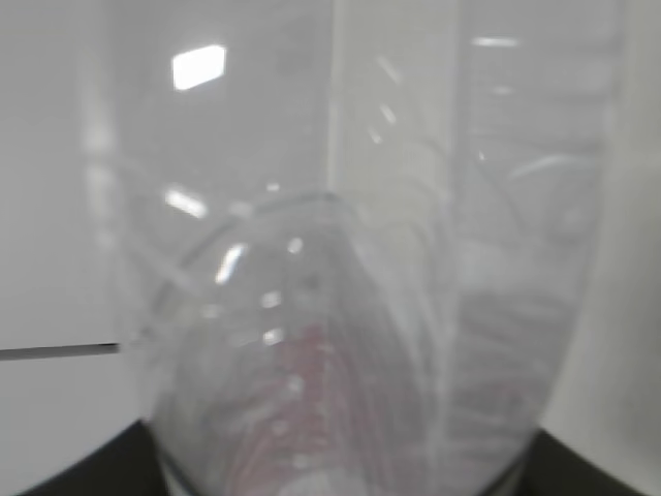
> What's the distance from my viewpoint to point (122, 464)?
That's 7.1 centimetres.
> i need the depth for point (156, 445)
It's about 7.6 centimetres away.
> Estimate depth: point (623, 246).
Point (623, 246) sits about 20.2 centimetres away.
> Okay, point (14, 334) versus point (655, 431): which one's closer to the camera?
Going with point (655, 431).
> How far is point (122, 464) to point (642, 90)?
Best guess: 20.1 centimetres.
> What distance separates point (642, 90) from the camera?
I'd say 18.7 centimetres.
